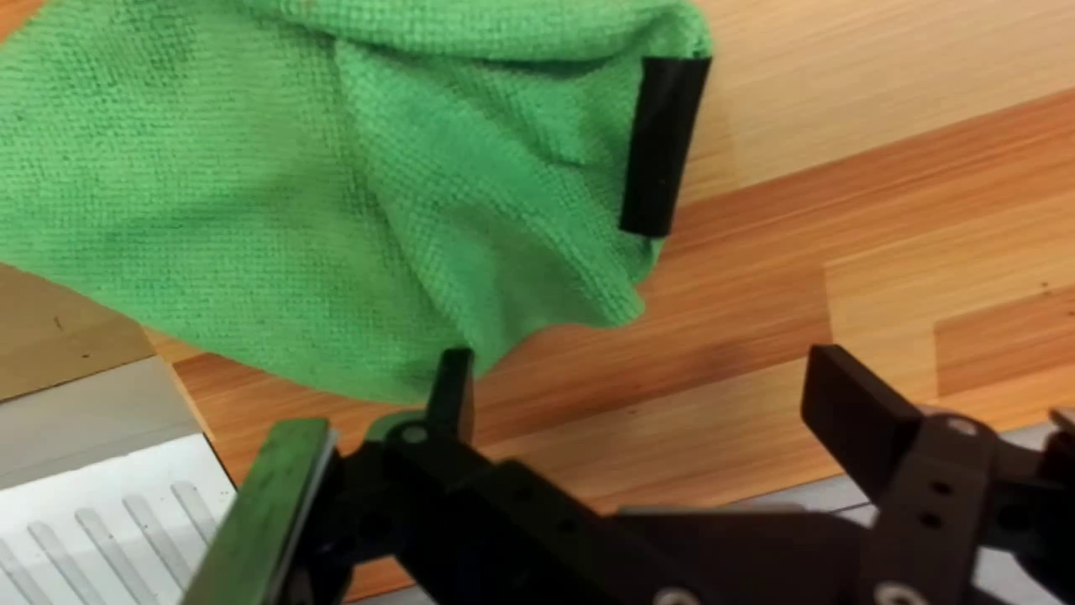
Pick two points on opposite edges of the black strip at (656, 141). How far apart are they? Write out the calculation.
Actual size: about 1.5 cm
Opposite edges: (632, 135), (688, 149)
Size in the image = sqrt((688 - 632)^2 + (149 - 135)^2) = 58 px
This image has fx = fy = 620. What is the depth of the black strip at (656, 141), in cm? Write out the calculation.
Distance from the camera = focal length * actual size / size in the image = 620 * 1.5 / 58 = 16.0 cm
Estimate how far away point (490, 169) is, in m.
0.152
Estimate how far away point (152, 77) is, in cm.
14.9
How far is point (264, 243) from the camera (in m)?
0.168
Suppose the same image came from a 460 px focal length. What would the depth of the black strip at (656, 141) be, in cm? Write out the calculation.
Distance from the camera = focal length * actual size / size in the image = 460 * 1.5 / 58 = 11.9 cm
